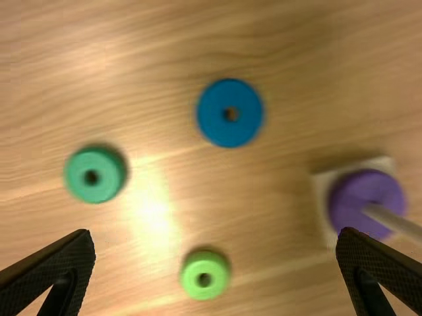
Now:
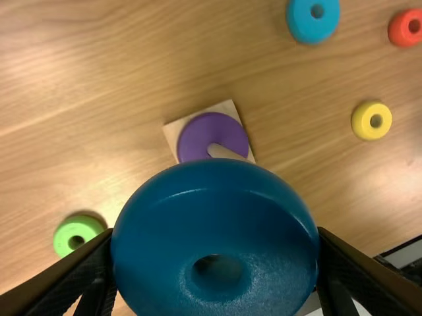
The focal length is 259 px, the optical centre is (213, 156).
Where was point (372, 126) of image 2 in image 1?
out of view
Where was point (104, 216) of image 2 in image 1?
[229, 255]
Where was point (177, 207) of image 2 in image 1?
moved
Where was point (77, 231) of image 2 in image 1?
[205, 268]
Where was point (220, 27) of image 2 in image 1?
[385, 75]
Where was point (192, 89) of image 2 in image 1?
[342, 138]
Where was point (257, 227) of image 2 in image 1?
moved
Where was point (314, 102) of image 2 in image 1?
out of view
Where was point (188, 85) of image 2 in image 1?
[339, 132]
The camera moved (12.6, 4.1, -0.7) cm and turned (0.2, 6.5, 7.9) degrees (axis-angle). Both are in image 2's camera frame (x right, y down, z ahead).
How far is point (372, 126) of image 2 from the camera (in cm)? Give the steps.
Same point in image 1: out of view, so can't triangulate
Depth by eye ~ 32.8 cm
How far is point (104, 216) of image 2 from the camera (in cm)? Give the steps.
Same point in image 1: (229, 255)
Lens distortion: small
Corrected for the turn = (229, 255) rotated by (-0.2, -6.5, -7.9) degrees = (213, 255)
Disparity in x = 213 - 104 = 109 px
Pixels from centre = 213 - 213 = 0 px
Depth = (focal length * move right - pixels from centre * move ahead) / disparity = (259 * 12.6 - 0 * (-0.7)) / 109 = (3263.4 - 0) / 109 = 3263.4 / 109 = 29.9 cm
